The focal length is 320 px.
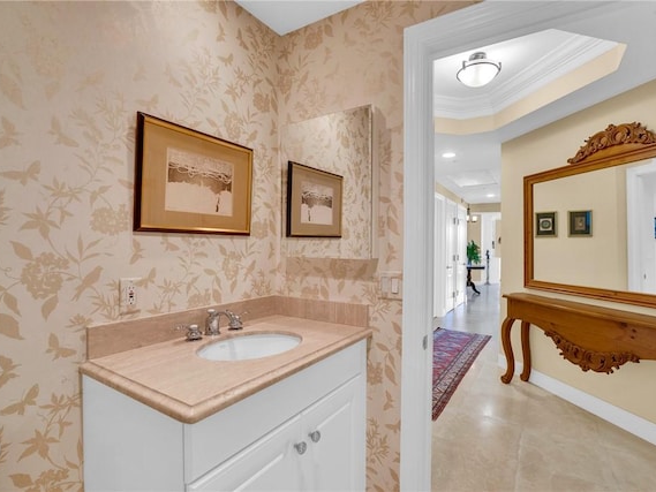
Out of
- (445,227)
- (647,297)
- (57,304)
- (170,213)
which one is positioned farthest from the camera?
(445,227)

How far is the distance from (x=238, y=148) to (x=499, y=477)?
225 centimetres

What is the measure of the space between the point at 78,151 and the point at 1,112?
0.19 m

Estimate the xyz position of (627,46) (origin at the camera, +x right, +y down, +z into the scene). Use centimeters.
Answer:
(162, -108, 169)

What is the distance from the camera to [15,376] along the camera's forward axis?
942 mm

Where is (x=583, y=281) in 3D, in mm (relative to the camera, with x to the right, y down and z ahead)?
(2013, 280, 2464)

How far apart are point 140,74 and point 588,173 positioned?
9.84ft

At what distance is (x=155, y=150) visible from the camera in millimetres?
1233

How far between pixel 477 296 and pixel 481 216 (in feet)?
8.18

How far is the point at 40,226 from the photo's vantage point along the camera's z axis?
980mm

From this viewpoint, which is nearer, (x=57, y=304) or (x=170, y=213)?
(x=57, y=304)

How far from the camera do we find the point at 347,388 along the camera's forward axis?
1.35 meters

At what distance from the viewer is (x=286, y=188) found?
1715 millimetres

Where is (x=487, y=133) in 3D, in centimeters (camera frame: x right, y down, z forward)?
(153, -109, 303)

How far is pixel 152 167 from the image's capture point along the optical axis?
1231 mm

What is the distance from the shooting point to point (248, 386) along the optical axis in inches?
34.6

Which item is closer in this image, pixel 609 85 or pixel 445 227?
pixel 609 85

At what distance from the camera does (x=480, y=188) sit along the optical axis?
21.3 feet

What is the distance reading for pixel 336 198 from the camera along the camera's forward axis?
162 cm

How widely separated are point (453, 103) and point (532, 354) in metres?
2.51

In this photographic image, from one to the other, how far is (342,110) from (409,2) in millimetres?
525

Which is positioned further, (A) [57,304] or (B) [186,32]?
(B) [186,32]

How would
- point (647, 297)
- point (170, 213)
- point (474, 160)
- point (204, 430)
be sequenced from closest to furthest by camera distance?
point (204, 430) → point (170, 213) → point (647, 297) → point (474, 160)
